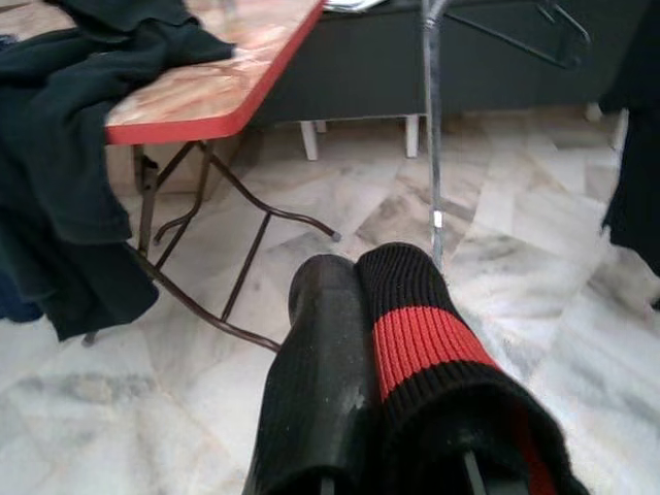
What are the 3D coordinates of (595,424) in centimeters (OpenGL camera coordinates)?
(50.6, -34.5, -79.8)

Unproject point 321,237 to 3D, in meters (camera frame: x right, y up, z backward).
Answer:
(-0.039, 0.026, -1.300)

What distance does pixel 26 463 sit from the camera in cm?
86.0

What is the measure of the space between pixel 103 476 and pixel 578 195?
1.465 meters

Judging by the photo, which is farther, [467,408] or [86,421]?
[86,421]

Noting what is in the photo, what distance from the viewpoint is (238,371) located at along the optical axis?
3.173 feet

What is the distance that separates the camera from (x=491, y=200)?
1360 millimetres

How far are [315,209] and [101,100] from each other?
42.45 inches

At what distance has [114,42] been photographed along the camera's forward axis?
40.0 cm

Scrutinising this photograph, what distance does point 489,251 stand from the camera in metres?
1.185

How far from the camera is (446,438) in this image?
72mm

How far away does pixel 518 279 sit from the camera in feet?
3.583

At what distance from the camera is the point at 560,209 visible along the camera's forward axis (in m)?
1.275

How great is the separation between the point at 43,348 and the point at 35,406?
6.95 inches

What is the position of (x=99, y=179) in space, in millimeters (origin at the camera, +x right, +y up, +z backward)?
(-190, 54, -337)

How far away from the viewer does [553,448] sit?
0.075 metres

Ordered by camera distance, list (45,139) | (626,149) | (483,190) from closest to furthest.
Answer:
1. (45,139)
2. (626,149)
3. (483,190)

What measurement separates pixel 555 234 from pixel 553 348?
405 millimetres

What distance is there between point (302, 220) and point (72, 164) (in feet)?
3.040

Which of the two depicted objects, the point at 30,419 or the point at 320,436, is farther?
the point at 30,419

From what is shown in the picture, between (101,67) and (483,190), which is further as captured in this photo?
(483,190)

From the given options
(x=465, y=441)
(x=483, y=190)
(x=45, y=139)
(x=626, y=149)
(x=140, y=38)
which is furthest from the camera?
(x=483, y=190)

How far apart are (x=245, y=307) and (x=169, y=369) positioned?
23.7 cm
